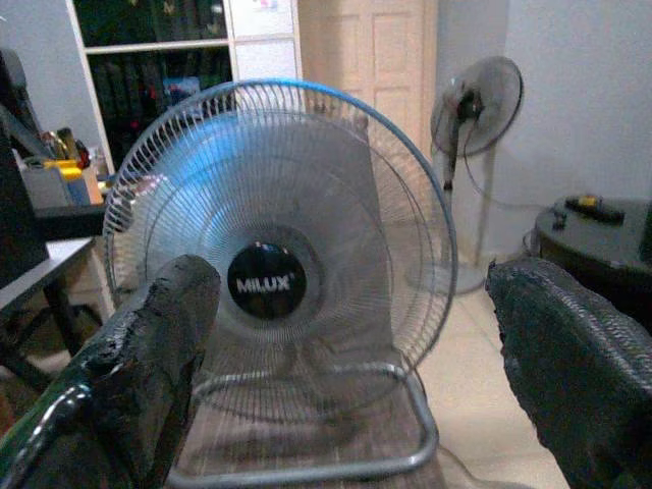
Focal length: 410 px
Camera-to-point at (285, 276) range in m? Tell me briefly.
The camera is 0.46 m from the point at (285, 276).
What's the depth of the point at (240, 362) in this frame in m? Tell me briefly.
Roughly 0.52 m from the viewpoint.
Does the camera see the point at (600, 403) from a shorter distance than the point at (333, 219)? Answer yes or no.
yes
